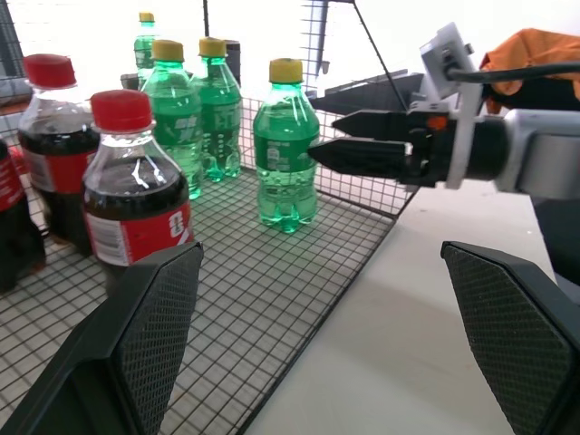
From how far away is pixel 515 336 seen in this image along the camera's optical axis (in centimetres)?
7.0

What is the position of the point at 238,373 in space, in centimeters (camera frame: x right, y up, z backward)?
(-3.3, -10.0, -23.0)

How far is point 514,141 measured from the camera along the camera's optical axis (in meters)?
0.242

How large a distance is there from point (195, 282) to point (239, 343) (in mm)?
167

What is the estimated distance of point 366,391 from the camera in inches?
8.91

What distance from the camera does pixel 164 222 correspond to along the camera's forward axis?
0.210 meters

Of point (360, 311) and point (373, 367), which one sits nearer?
point (373, 367)

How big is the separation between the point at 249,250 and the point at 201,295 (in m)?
0.071

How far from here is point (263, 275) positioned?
31.2 cm

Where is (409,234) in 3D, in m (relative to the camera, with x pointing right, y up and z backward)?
(0.127, -0.016, -0.384)

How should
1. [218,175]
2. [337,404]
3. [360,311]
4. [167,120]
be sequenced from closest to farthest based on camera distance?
[337,404], [360,311], [167,120], [218,175]

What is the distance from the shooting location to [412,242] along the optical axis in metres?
0.372

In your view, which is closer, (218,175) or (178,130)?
(178,130)

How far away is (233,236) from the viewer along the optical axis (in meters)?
0.359

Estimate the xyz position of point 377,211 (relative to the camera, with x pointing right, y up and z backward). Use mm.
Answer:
(100, 9, -412)

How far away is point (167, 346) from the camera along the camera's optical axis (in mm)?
76

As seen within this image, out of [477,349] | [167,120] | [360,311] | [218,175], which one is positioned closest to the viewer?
[477,349]

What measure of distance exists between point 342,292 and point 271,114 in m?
0.161

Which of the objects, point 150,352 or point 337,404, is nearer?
point 150,352

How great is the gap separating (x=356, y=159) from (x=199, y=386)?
19.0 centimetres

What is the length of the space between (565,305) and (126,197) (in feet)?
0.644

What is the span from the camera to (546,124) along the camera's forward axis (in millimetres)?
234

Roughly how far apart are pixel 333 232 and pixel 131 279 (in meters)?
0.312
